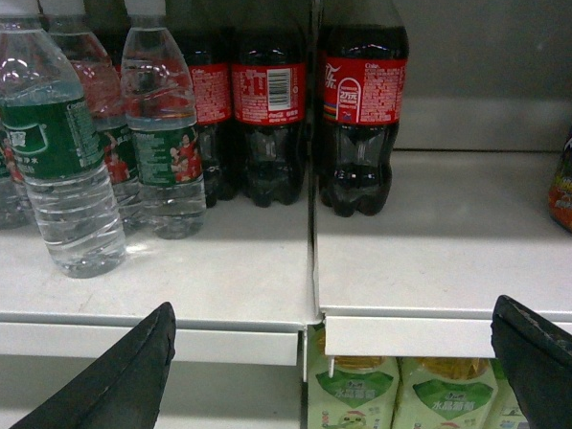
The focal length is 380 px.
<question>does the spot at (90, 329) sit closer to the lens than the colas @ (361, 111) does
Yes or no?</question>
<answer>Yes.</answer>
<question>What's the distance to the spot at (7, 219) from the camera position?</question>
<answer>The spot at (7, 219) appears at a camera distance of 40.6 cm.</answer>
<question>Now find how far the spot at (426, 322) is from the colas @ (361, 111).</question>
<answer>From the colas @ (361, 111) to the spot at (426, 322) it is 19.9 cm.</answer>
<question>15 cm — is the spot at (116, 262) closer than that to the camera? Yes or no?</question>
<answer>No.</answer>
